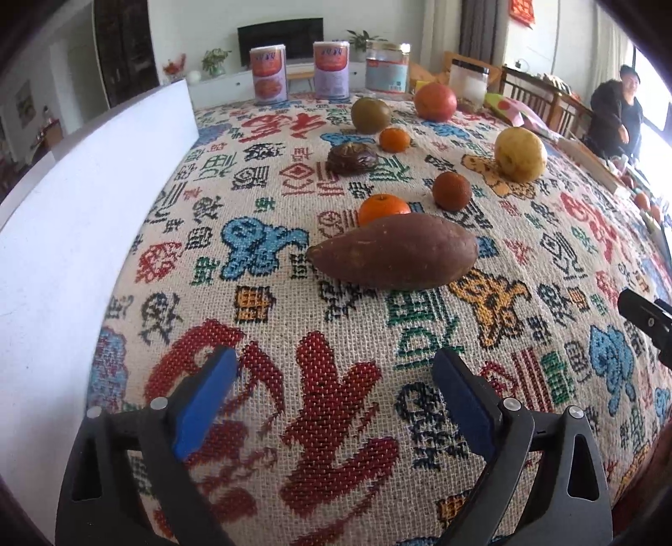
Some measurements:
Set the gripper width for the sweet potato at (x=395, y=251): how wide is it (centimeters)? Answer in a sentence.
To grasp the sweet potato at (x=395, y=251), the gripper must open about 3.7 centimeters.
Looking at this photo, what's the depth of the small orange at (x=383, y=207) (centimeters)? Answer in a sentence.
From the viewpoint of this photo, the small orange at (x=383, y=207) is 14.5 centimeters away.
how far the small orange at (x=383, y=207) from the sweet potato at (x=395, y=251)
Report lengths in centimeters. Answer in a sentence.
The distance of the small orange at (x=383, y=207) from the sweet potato at (x=395, y=251) is about 4.1 centimeters.
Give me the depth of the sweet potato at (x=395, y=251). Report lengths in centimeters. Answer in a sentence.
The sweet potato at (x=395, y=251) is at a depth of 11.7 centimeters.
